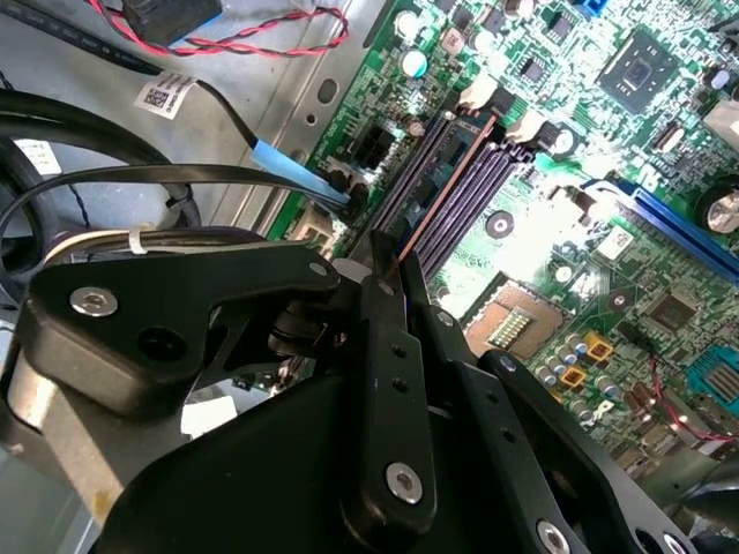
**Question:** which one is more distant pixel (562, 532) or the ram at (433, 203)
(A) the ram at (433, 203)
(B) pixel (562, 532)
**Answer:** (A) the ram at (433, 203)

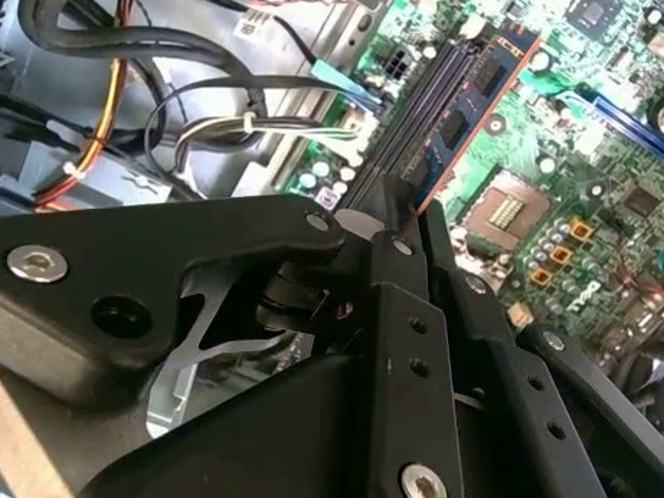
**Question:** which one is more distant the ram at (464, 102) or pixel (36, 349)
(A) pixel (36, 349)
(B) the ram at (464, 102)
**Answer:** (B) the ram at (464, 102)

